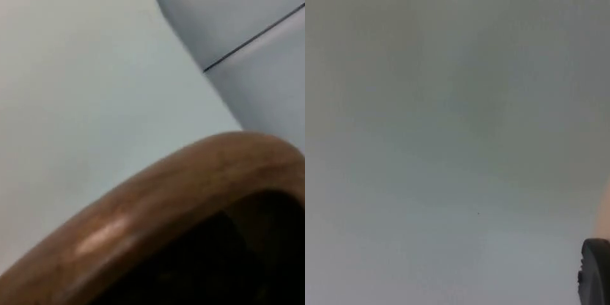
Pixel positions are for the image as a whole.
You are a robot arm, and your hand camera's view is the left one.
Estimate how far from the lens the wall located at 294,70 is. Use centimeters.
49.0 centimeters

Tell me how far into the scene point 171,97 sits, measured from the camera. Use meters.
0.493 meters

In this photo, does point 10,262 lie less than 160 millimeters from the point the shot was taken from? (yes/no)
no

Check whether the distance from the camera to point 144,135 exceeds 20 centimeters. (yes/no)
yes

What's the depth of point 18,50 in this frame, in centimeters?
40.3 centimeters

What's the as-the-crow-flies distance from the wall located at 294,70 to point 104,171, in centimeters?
23.6 centimeters

